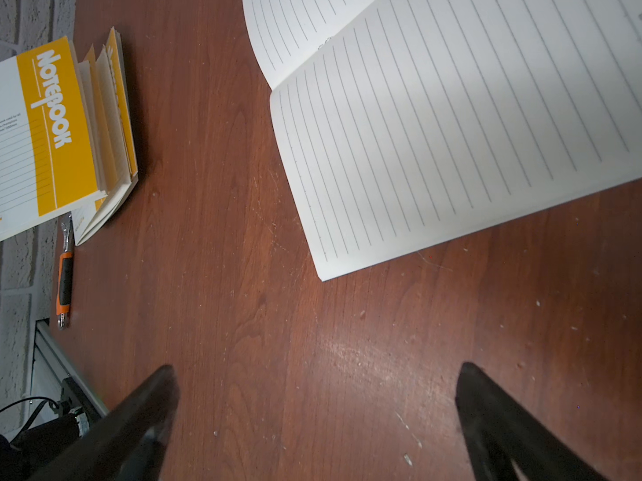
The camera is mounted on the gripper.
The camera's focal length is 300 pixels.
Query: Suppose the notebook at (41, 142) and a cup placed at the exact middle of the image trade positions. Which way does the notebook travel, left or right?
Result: right
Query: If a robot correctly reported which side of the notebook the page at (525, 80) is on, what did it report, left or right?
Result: right
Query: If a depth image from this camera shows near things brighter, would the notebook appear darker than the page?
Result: yes
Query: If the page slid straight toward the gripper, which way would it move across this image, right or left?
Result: left
